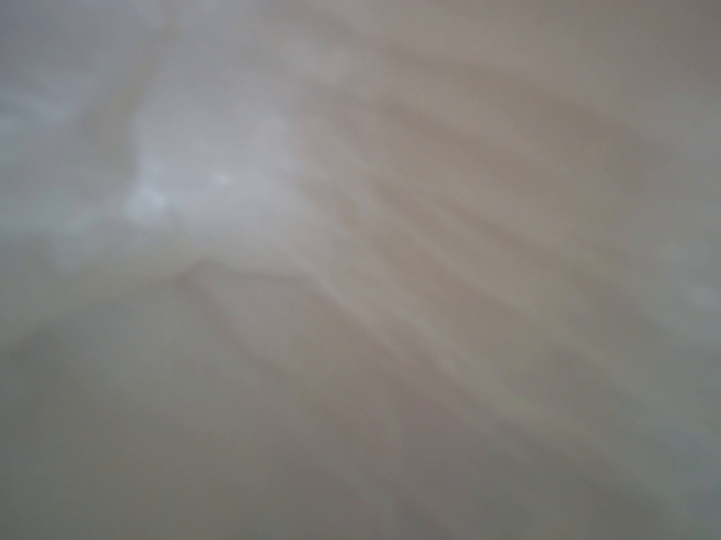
(1) Work out how far point (666, 272) is from point (697, 175). [mm]
Solution: Approximately 36 millimeters.
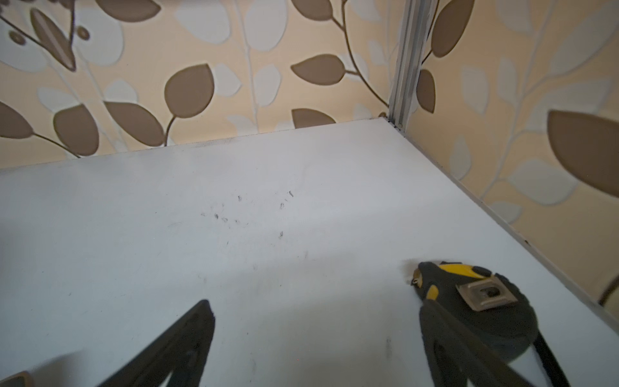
(2) Work out how far point (553, 280) is from point (262, 255). [mm]
Solution: Approximately 275 millimeters.
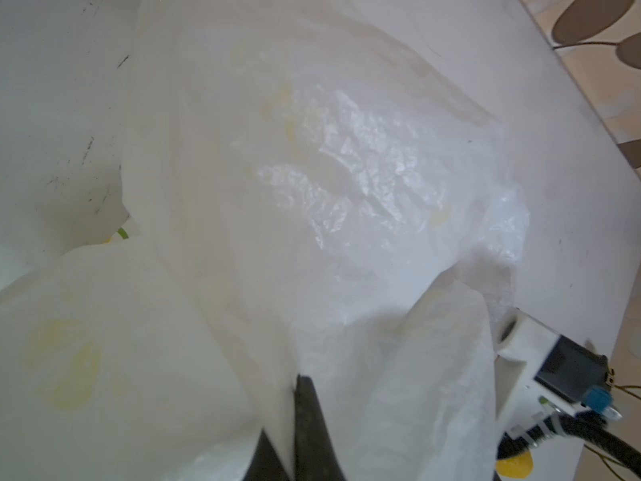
(3) Work out how far point (3, 75) is from point (549, 168). [mm]
Solution: Approximately 644 millimeters.
